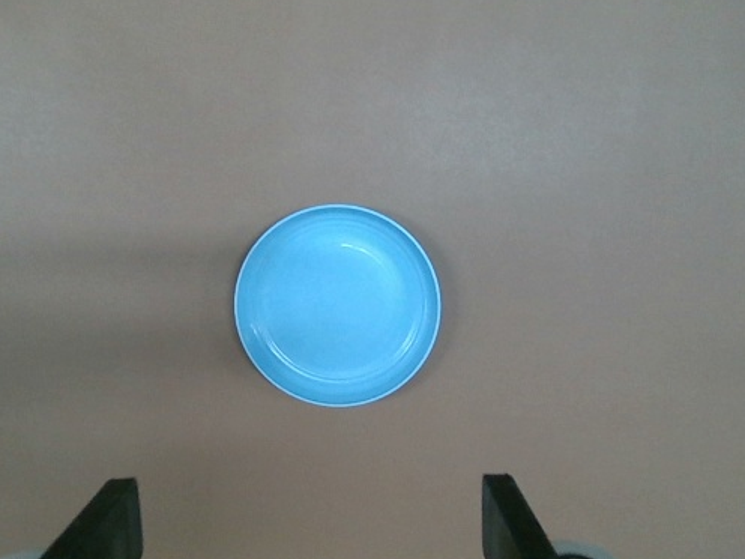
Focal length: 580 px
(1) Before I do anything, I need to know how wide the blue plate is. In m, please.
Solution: 0.199 m
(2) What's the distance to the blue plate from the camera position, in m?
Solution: 0.572 m
